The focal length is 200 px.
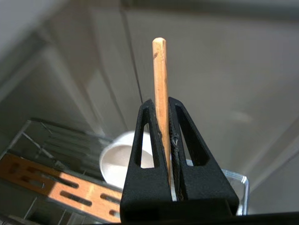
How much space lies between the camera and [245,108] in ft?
1.134

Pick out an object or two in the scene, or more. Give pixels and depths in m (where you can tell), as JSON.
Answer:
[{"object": "bowl", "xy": [116, 164], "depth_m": 0.381}, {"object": "chopstick", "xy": [161, 78]}]

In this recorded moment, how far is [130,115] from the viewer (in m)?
0.506

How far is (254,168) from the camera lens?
19.17 inches

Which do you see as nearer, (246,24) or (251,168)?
(246,24)

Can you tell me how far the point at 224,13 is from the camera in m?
0.236

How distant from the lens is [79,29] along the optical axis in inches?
12.51

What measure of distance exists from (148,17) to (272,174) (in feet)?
1.458

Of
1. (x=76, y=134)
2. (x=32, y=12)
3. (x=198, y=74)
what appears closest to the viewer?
(x=32, y=12)

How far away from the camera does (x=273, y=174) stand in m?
0.473

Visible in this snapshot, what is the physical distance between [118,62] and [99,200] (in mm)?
235

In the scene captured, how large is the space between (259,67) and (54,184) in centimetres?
37.3

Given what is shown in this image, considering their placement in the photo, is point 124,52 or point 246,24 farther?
point 124,52

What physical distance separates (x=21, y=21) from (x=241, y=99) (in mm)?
310

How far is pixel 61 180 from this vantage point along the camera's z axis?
0.353 metres

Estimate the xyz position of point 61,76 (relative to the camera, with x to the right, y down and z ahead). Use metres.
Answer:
(-0.142, -0.058, 0.327)

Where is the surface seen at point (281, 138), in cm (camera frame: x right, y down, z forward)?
(24.1, 4.7, 36.9)

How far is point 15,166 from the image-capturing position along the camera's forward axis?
1.259 ft
